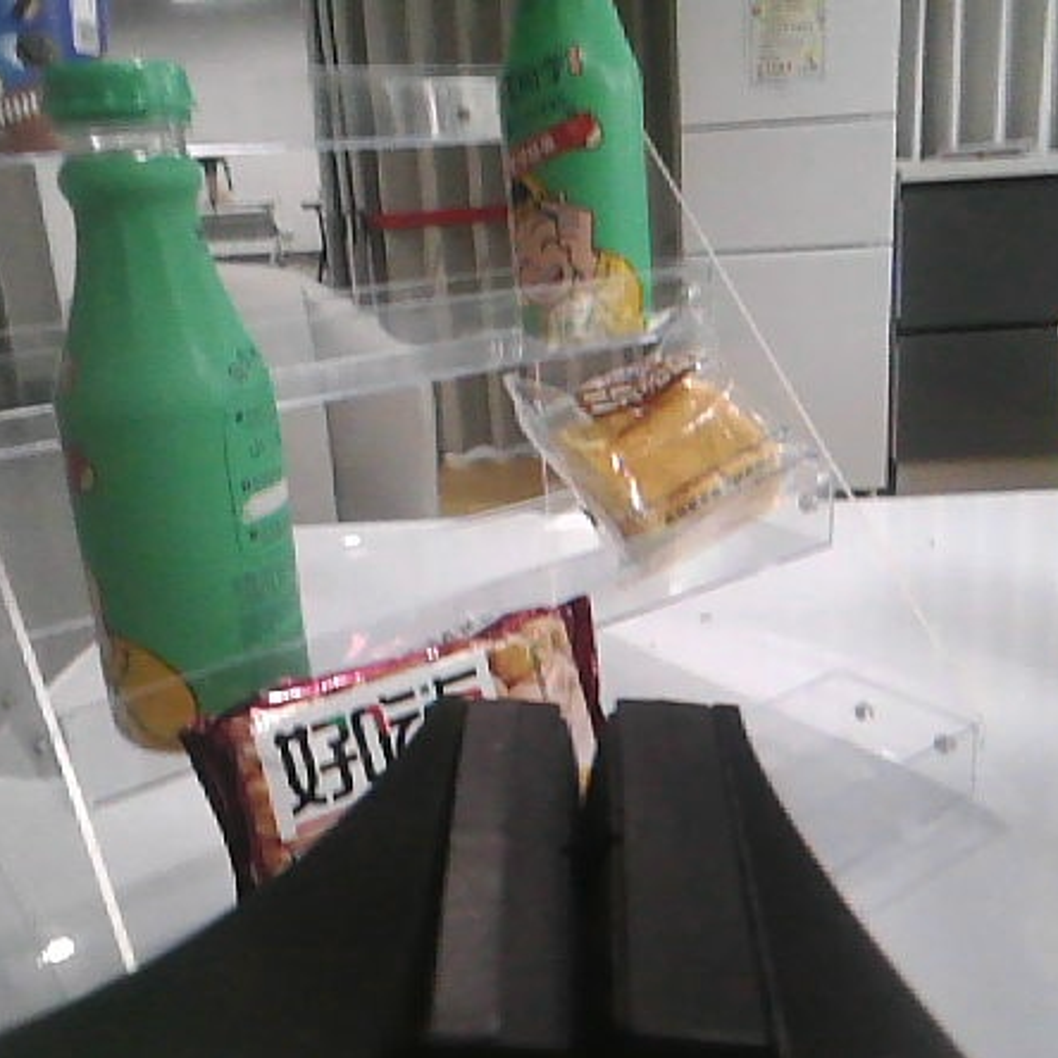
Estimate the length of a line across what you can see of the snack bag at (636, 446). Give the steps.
Real size ≈ 8.5 cm
Endpoints: (577, 494), (720, 379)
Size in the image = sqrt((720 - 577)^2 + (494 - 379)^2) = 184 px
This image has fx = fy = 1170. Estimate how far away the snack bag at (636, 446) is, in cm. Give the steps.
Depth = focal length * real size / size in the image = 1170 * 8.5 / 184 = 54.0 cm
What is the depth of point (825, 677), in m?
0.64
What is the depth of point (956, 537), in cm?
84.2
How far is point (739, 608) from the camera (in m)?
0.74
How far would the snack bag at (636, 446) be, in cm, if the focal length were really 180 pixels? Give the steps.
Depth = focal length * real size / size in the image = 180 * 8.5 / 184 = 8.3 cm
